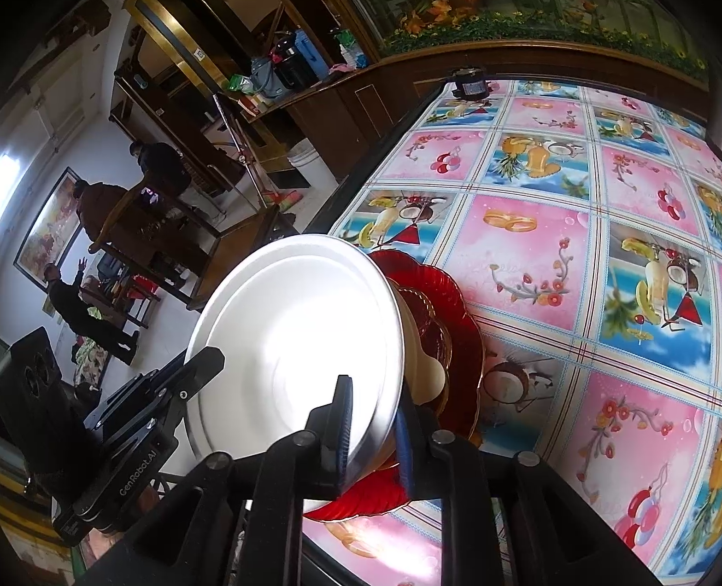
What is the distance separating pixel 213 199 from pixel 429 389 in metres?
3.75

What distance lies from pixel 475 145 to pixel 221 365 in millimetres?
385

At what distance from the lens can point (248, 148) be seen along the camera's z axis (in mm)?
1858

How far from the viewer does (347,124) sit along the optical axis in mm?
1351

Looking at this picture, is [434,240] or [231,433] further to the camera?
[434,240]

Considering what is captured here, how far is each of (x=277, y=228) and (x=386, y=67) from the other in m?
0.96

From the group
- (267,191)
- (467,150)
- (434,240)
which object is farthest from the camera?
(267,191)

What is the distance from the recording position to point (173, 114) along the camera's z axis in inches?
94.30

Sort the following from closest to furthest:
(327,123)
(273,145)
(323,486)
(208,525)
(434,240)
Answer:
(208,525) < (323,486) < (434,240) < (327,123) < (273,145)

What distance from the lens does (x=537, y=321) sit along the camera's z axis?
7.23 inches

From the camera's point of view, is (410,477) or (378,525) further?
(378,525)

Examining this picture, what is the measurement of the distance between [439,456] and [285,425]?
4.80 inches

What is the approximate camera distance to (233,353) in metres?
0.18

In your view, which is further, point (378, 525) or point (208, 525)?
point (378, 525)

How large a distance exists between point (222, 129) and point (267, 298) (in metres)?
4.74

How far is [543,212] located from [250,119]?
6.631 feet

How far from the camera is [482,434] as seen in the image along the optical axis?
161mm

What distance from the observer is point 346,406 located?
9.6 centimetres

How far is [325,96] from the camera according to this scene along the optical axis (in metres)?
1.22

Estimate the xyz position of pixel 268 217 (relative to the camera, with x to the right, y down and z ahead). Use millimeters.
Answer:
(-371, -306, 1077)

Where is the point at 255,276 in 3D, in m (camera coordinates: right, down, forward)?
(-0.067, -0.011, 0.174)

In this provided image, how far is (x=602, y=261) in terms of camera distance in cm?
17.6

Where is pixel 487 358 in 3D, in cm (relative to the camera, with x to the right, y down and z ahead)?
(9.2, 4.7, 18.9)
